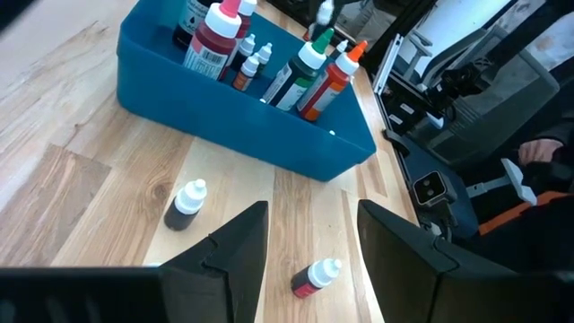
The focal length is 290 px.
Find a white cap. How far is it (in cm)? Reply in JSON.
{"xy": [190, 196], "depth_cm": 18.7}
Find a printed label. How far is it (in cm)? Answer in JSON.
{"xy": [204, 61], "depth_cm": 25.6}
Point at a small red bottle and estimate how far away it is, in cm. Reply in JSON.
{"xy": [212, 45], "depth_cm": 24.9}
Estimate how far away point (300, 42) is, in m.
0.398
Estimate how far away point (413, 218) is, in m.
0.420
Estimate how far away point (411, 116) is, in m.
0.898
